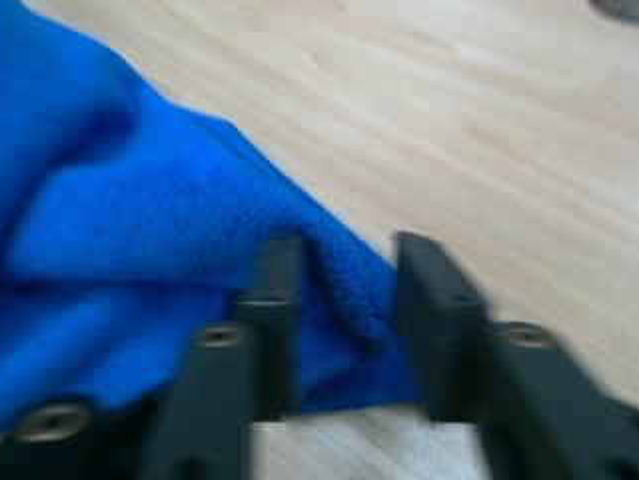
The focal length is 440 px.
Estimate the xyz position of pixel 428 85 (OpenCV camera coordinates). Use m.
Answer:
(0.054, -0.076, 0.215)

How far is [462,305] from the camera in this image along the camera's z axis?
0.073 meters

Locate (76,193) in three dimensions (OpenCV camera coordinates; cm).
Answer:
(-7.0, -1.4, 12.3)

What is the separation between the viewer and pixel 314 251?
4.38 inches

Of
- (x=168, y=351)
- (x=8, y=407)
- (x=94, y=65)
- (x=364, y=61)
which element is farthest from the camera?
(x=364, y=61)

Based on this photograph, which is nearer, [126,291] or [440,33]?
[126,291]

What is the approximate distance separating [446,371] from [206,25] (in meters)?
0.243

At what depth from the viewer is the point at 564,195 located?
6.87 inches

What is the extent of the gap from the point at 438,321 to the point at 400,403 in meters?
0.050

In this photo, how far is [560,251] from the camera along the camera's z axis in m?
0.159

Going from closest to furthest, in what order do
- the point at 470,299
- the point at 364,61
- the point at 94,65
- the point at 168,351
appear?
the point at 470,299
the point at 168,351
the point at 94,65
the point at 364,61

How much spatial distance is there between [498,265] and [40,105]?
16.3cm

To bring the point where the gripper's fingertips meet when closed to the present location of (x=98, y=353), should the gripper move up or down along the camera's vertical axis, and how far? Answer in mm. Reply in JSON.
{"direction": "down", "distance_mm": 23}

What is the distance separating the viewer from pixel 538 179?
179 millimetres

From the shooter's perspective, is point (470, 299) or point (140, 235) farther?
point (140, 235)

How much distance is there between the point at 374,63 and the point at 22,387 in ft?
0.670

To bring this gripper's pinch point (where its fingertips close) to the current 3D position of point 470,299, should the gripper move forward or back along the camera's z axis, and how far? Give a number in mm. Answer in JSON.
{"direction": "back", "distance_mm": 38}

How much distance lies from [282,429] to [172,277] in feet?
0.175

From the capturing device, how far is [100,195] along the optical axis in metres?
0.121

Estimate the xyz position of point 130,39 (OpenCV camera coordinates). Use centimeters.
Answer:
(-10.7, -11.3, 24.1)

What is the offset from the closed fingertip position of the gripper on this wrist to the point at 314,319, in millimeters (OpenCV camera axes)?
(-7, 14, 3)

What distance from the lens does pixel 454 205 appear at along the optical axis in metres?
0.172

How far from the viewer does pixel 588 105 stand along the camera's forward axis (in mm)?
206

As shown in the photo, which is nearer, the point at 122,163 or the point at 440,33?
the point at 122,163

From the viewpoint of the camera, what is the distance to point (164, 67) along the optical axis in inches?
8.87

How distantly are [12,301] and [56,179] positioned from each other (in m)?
0.038

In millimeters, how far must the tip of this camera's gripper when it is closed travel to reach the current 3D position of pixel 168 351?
53
